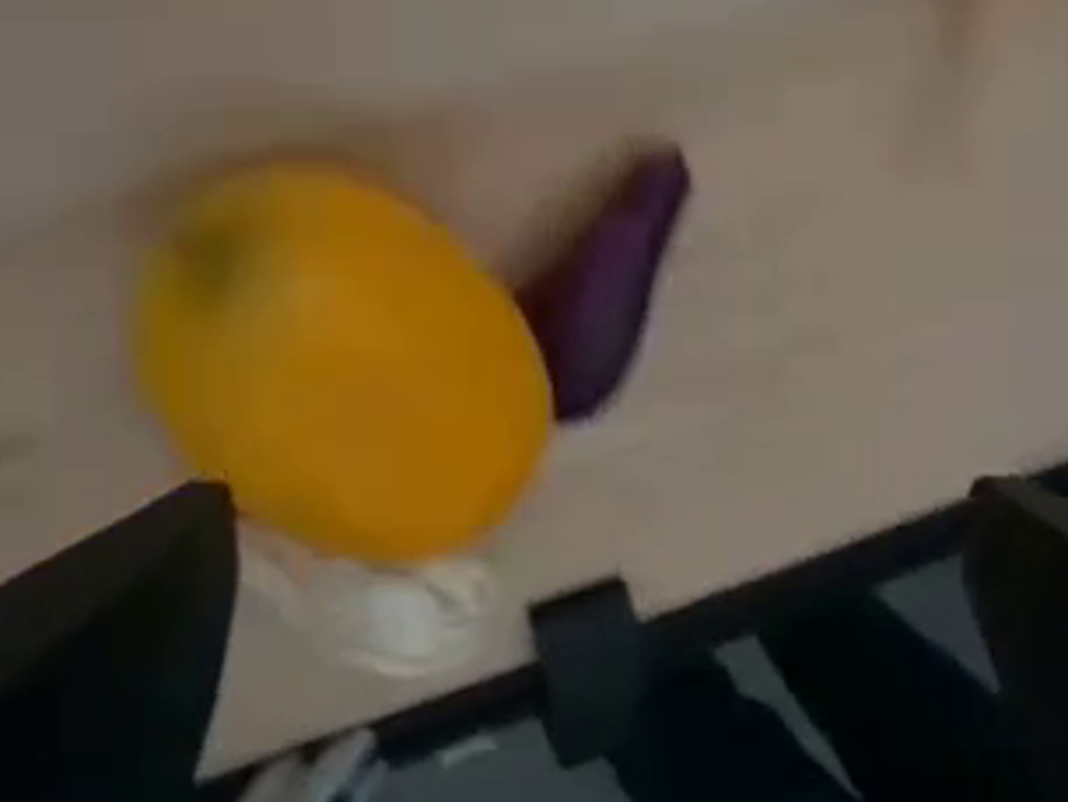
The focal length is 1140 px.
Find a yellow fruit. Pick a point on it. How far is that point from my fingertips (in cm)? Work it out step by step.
Where the fingertips would meet: at (618, 525), depth ≈ 11.0 cm
Yellow fruit: at (344, 383), depth ≈ 17.1 cm
Ahead = object depth - fingertip depth = 17.1 - 11.0 = 6.1 cm
Right of the fingertips ≈ -3.5 cm
Down from the fingertips ≈ -1.1 cm
Total distance = √(ahead² + right² + down²) = √(6.1² + (-3.5)² + (-1.1)²) = 7.1 cm
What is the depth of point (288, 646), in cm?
27.0
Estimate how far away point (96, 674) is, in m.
0.077
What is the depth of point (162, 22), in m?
0.187
